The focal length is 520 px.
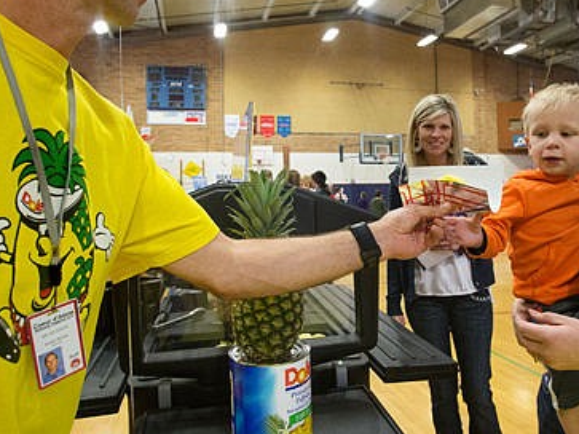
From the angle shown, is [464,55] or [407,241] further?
[464,55]

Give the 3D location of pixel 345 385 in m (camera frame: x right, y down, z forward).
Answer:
(0.14, 0.41, 1.32)

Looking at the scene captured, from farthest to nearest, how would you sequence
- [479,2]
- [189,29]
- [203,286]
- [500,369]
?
[189,29]
[479,2]
[500,369]
[203,286]

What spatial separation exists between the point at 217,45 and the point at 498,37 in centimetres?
712

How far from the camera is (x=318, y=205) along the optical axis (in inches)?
60.9

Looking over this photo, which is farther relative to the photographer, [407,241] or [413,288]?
[413,288]

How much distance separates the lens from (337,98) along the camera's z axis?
14.3 metres

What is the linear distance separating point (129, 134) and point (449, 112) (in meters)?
1.72

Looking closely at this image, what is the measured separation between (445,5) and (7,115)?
40.9 feet

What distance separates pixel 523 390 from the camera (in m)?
3.82

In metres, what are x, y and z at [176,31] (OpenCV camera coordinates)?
(-2.85, -4.78, 13.38)

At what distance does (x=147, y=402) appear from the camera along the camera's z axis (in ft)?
4.44

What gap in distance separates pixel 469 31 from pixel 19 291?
42.3 ft

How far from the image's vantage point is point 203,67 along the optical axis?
13504 millimetres

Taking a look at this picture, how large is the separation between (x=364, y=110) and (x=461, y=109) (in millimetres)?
2865

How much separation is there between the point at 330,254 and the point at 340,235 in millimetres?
73

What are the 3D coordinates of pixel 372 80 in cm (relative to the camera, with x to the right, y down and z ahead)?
(238, -387, 1439)

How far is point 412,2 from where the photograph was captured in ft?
43.2

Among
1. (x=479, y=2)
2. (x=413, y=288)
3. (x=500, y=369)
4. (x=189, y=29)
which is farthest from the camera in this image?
(x=189, y=29)

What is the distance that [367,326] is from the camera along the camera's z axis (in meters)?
1.28

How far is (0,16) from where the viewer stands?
2.97 ft

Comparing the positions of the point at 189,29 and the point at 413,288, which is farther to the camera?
the point at 189,29

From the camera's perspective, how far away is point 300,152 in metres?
14.0
